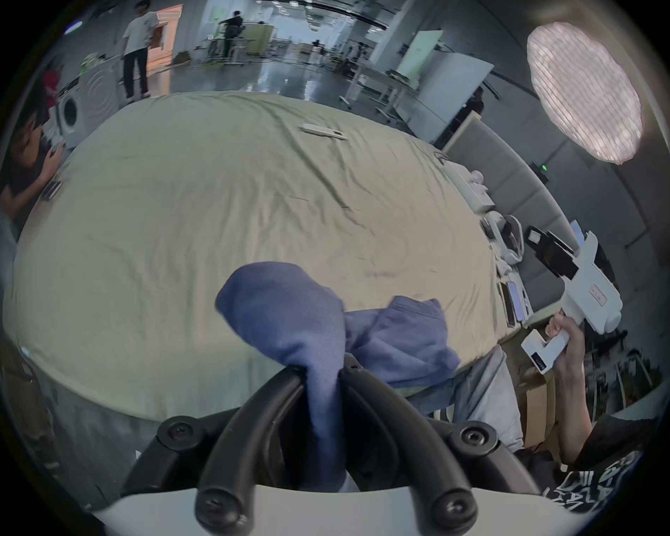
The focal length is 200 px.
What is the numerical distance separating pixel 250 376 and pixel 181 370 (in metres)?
0.095

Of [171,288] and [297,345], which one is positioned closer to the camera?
[297,345]

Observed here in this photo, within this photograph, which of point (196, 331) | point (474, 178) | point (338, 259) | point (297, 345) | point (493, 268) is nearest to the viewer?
point (297, 345)

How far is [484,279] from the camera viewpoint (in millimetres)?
518

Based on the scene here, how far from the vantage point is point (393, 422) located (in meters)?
0.052

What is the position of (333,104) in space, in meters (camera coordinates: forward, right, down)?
(2.323, -0.029, -2.431)

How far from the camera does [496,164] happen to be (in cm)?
74.7

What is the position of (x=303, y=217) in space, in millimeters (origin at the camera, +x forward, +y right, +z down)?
(374, -60, -96)

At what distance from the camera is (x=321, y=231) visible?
37.3 cm

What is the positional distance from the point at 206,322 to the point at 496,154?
1.352 meters

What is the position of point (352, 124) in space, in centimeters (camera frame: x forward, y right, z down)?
(73.7, 7.6, -63.7)

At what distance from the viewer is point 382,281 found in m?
0.369

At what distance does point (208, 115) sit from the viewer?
0.464 m

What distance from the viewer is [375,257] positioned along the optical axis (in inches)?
15.40

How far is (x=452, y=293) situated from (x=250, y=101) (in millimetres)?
1000

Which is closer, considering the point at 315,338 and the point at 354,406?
the point at 354,406

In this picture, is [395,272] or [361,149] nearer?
[395,272]

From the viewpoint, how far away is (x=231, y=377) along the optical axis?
20.7cm

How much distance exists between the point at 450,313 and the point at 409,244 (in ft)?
0.619

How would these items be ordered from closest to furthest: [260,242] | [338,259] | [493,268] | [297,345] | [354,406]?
1. [354,406]
2. [297,345]
3. [260,242]
4. [338,259]
5. [493,268]

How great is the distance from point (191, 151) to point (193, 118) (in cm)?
25.6

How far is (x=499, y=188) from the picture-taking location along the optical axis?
756 millimetres

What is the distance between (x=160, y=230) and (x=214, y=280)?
5.86 inches
